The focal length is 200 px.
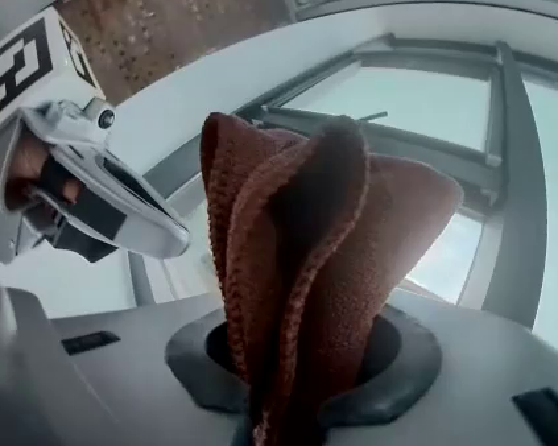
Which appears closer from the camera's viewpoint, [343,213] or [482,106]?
[343,213]

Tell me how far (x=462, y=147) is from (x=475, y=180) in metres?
0.08

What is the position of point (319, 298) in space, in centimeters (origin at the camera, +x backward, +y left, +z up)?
(-6.3, -1.2, -2.4)

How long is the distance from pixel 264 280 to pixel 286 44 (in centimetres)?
108.2

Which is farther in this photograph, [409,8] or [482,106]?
[409,8]

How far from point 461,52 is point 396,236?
3.917ft

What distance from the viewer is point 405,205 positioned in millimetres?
61

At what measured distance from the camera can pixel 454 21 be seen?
63.3cm

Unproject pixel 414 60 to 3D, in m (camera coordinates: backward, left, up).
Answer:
(-0.683, -0.714, 0.843)

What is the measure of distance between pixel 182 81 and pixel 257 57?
1.141ft

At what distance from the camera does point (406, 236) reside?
0.06 metres

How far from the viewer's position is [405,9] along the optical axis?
0.82 m

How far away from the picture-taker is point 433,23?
2.476ft

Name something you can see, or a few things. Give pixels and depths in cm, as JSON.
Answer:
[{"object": "folds", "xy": [301, 239], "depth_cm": 6.5}]

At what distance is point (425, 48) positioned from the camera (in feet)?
1.96

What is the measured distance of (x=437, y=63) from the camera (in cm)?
61.2

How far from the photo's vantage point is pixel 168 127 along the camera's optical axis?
2.144 feet

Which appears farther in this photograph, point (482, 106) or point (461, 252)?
point (482, 106)
